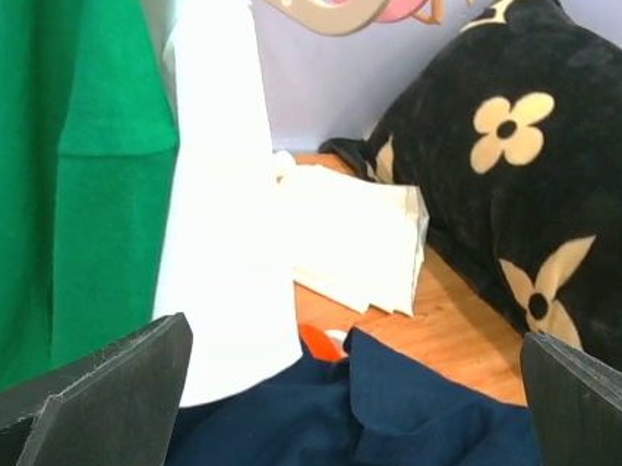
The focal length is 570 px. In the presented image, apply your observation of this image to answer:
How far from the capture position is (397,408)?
32.5 cm

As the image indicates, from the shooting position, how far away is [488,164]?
684 millimetres

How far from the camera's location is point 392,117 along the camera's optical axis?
33.32 inches

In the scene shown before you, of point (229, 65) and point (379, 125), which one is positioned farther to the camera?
point (379, 125)

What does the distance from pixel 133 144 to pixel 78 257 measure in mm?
49

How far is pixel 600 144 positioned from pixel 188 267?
0.55 metres

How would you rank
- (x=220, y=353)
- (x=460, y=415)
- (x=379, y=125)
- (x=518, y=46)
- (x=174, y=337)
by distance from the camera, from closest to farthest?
1. (x=174, y=337)
2. (x=220, y=353)
3. (x=460, y=415)
4. (x=518, y=46)
5. (x=379, y=125)

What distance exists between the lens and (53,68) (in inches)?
7.98

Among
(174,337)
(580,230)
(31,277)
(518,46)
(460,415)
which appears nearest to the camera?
(174,337)

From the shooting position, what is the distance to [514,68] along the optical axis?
711 mm

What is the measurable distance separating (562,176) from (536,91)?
0.12 meters

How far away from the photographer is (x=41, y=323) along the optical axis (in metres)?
0.26

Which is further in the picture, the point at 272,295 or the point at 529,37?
the point at 529,37

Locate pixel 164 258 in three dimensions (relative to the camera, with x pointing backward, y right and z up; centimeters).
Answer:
(-21.0, -5.2, -0.9)

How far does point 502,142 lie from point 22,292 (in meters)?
0.57

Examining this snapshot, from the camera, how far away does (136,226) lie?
0.664ft

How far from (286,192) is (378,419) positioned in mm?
502

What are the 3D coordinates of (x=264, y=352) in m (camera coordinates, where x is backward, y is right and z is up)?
(-0.221, -0.018, -0.046)

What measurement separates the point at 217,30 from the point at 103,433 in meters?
0.14

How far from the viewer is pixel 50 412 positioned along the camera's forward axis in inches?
3.37

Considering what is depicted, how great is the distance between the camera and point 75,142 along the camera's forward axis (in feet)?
0.62

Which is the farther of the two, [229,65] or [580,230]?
[580,230]

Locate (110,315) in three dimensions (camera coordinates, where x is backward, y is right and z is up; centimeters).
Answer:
(-21.7, -7.4, -3.1)
